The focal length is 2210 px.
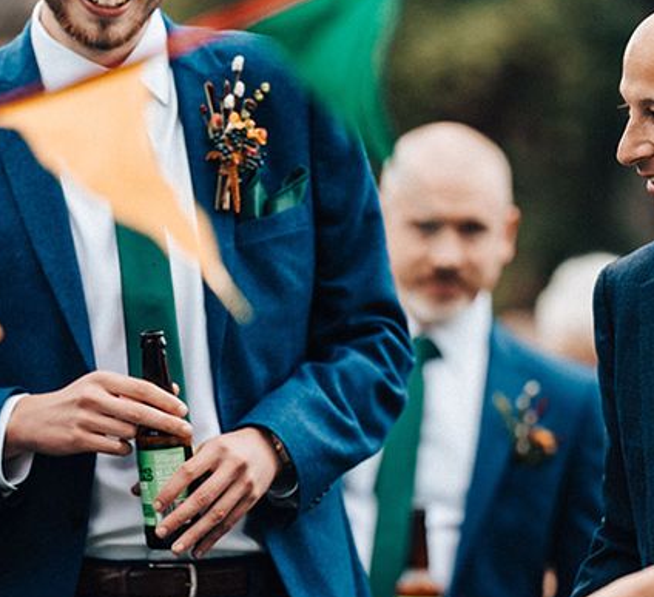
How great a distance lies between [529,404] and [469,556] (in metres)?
0.46

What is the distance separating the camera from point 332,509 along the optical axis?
14.3 ft

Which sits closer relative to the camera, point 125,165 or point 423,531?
point 125,165

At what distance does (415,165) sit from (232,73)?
2.20m

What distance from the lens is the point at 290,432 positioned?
4.07m

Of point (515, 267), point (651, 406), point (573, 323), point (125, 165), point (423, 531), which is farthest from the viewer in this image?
point (515, 267)

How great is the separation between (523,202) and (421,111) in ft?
3.99

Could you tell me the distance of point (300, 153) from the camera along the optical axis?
4291 mm

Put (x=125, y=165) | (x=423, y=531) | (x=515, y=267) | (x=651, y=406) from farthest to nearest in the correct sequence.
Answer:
(x=515, y=267)
(x=423, y=531)
(x=651, y=406)
(x=125, y=165)

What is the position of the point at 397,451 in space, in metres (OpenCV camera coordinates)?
(0.19, 0.42, 6.03)

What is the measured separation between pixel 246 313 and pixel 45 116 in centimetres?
101

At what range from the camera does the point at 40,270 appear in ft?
13.5

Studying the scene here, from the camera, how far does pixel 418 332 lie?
6.30 meters

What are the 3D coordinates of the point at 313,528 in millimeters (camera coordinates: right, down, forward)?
(-25, 441, 4245)

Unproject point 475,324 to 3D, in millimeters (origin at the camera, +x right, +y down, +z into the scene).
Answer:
(418, 74, 6253)

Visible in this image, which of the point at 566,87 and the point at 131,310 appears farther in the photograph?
the point at 566,87

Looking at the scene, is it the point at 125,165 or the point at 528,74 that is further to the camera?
the point at 528,74

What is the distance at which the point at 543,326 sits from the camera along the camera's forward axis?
28.0 feet

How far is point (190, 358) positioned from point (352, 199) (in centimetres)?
46

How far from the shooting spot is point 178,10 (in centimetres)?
1988

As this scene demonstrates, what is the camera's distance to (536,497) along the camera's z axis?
595 cm

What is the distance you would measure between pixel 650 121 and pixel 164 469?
105cm

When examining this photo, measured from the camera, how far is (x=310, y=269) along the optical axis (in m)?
4.30
